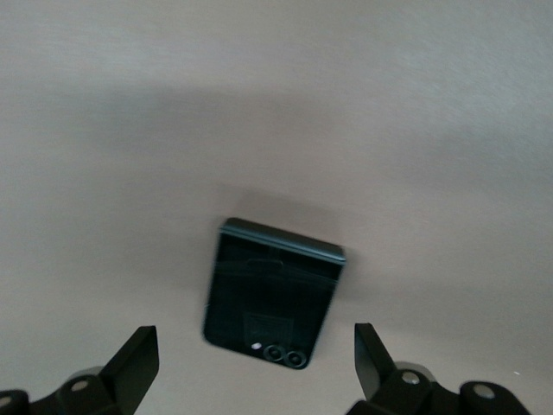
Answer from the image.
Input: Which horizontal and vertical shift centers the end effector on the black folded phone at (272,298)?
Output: 0.008 m to the right, 0.006 m up
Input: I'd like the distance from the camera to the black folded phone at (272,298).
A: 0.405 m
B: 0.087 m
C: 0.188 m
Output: C
